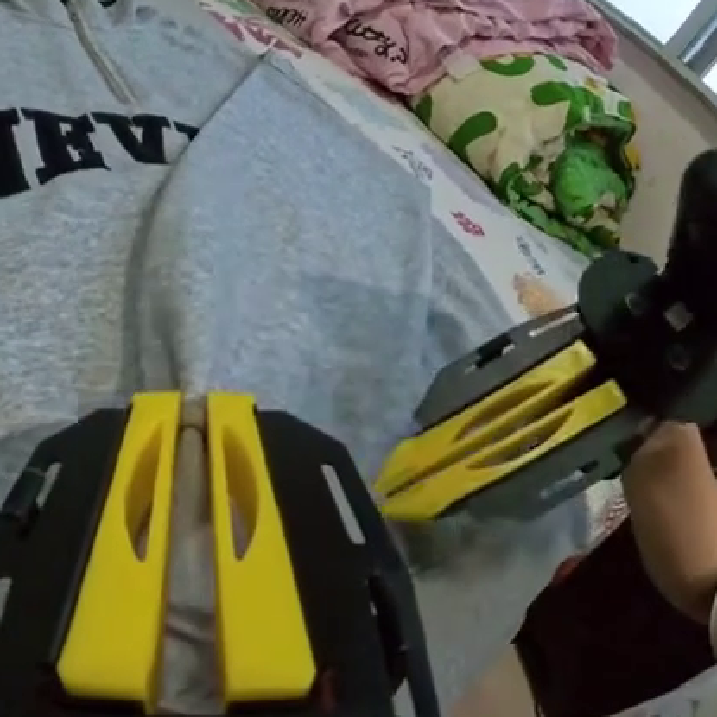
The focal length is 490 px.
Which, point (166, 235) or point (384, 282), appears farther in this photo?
point (384, 282)

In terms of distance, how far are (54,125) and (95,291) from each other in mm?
233

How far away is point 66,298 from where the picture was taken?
0.949 feet

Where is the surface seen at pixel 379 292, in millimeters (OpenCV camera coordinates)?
(24, -70, 535)

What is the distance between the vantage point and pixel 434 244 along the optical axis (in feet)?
2.33

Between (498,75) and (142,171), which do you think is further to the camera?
(498,75)

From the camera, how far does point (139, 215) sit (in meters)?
0.38

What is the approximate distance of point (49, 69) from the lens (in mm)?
445

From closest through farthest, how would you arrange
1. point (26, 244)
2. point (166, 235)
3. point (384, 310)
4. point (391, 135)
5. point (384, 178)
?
1. point (26, 244)
2. point (166, 235)
3. point (384, 310)
4. point (384, 178)
5. point (391, 135)

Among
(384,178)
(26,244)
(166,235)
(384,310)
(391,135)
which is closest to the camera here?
(26,244)

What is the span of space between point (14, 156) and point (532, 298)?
0.86 meters

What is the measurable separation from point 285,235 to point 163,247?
15.9 cm

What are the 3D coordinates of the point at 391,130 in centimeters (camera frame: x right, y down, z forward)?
(10.1, -52.0, 108.4)

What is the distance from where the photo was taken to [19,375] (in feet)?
0.78

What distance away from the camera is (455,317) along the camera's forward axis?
0.61 meters

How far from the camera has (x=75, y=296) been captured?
294 mm

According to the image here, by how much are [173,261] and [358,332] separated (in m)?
0.19

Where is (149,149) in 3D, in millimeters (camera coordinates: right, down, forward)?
(-207, -227, 454)

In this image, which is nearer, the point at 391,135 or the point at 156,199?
the point at 156,199

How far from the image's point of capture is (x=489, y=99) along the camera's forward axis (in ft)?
4.26

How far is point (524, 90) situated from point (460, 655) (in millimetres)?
1431

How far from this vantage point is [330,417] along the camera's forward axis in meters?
0.38

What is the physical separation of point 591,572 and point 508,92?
1317 millimetres
